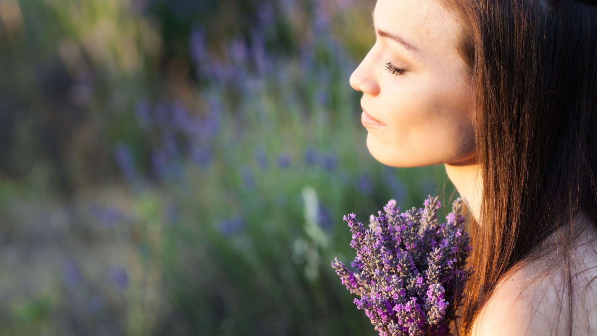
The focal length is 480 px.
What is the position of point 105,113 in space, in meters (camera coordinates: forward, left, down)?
(4.82, 1.92, -0.54)

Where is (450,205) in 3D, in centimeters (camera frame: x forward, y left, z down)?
(203, -64, 16)

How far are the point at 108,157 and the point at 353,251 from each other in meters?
3.37

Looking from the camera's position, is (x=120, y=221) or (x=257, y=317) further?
(x=120, y=221)

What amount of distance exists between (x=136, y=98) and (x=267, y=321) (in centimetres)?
315

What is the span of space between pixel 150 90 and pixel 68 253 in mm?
2002

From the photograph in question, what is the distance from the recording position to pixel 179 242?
9.41ft

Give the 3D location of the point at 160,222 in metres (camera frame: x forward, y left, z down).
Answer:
(2.88, 0.82, 0.33)

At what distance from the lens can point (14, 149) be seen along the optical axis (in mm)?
4898

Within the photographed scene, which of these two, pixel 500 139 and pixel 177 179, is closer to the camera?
pixel 500 139

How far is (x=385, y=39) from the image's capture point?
114 centimetres

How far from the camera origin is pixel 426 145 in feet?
3.66

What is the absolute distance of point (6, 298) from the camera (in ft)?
11.0

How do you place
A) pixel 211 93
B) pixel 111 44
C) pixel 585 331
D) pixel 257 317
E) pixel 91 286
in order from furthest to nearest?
1. pixel 111 44
2. pixel 211 93
3. pixel 91 286
4. pixel 257 317
5. pixel 585 331

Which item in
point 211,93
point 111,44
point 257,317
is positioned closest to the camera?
point 257,317

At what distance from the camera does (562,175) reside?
107 cm

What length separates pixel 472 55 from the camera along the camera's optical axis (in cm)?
105

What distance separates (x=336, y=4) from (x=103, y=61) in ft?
8.06

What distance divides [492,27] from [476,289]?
0.56 m

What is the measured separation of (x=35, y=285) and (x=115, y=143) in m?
1.67

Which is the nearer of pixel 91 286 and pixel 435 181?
pixel 435 181

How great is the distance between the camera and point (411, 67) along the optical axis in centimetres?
109

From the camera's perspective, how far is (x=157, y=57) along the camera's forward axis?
218 inches
